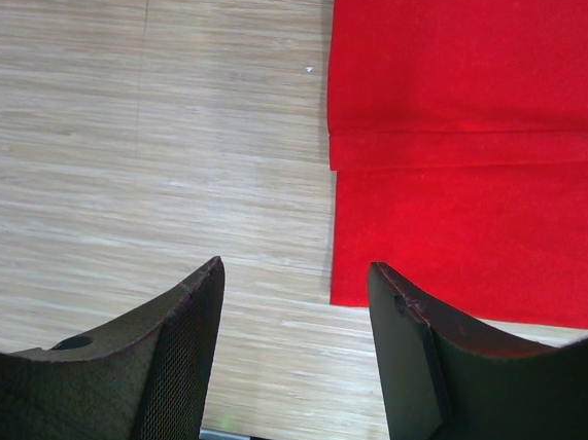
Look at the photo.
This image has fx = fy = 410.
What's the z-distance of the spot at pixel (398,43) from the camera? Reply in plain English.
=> The depth is 227 mm.
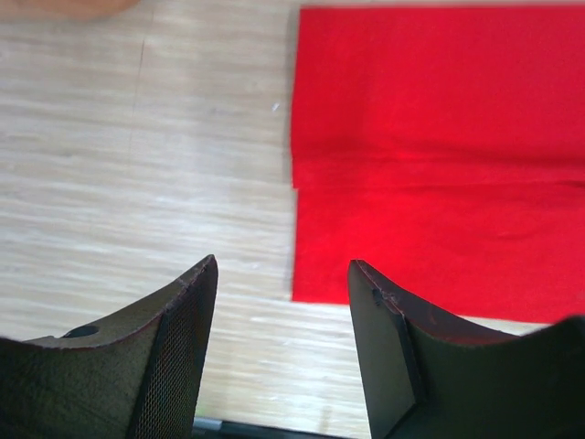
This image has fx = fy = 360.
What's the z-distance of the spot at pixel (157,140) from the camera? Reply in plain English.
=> The depth is 277 mm.
